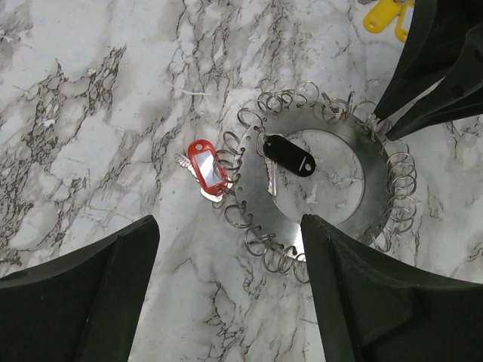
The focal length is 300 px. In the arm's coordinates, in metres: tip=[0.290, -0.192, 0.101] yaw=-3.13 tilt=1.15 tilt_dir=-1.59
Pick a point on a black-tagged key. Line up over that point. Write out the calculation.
Black-tagged key: pixel (279, 148)
Going straight down, the gripper lands at: (226, 238)
Gap right in the picture ≈ 0.043 m
Gap up in the picture ≈ 0.073 m
Picture right, in the arm's axes = (cos(yaw), sin(yaw)) = (cos(-3.13), sin(-3.13)) = (-1.000, -0.012)
Picture up, in the arm's axes = (-sin(yaw), cos(yaw)) = (0.012, -1.000)
Move = gap right · picture right + gap up · picture up = 0.043 · (-1.000, -0.012) + 0.073 · (0.012, -1.000) = (-0.042, -0.074) m
Goal = tip + move = (0.290, -0.192) + (-0.042, -0.074) = (0.248, -0.266) m
Length of the move = √((-0.042)² + (-0.074)²) = 0.085 m
Already lined up (within 0.02 m)? 0.085 ≥ 0.02, so no
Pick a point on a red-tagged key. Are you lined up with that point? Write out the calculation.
Red-tagged key: pixel (201, 152)
Going straight down, the gripper lands at: (226, 238)
Gap right in the picture ≈ -0.021 m
Gap up in the picture ≈ 0.069 m
Picture right, in the arm's axes = (cos(yaw), sin(yaw)) = (cos(-3.13), sin(-3.13)) = (-1.000, -0.012)
Picture up, in the arm's axes = (-sin(yaw), cos(yaw)) = (0.012, -1.000)
Move = gap right · picture right + gap up · picture up = -0.021 · (-1.000, -0.012) + 0.069 · (0.012, -1.000) = (0.022, -0.069) m
Goal = tip + move = (0.290, -0.192) + (0.022, -0.069) = (0.312, -0.261) m
Length of the move = √(0.022² + (-0.069)²) = 0.072 m
Lined up (within 0.02 m)? 0.072 ≥ 0.02, so no
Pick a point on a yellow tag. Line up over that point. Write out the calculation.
Yellow tag: pixel (374, 26)
Going straight down, the gripper lands at: (226, 238)
Gap right in the picture ≈ 0.145 m
Gap up in the picture ≈ 0.207 m
Picture right, in the arm's axes = (cos(yaw), sin(yaw)) = (cos(-3.13), sin(-3.13)) = (-1.000, -0.012)
Picture up, in the arm's axes = (-sin(yaw), cos(yaw)) = (0.012, -1.000)
Move = gap right · picture right + gap up · picture up = 0.145 · (-1.000, -0.012) + 0.207 · (0.012, -1.000) = (-0.143, -0.209) m
Goal = tip + move = (0.290, -0.192) + (-0.143, -0.209) = (0.147, -0.401) m
Length of the move = √((-0.143)² + (-0.209)²) = 0.253 m
Already lined up (within 0.02 m)? 0.253 ≥ 0.02, so no
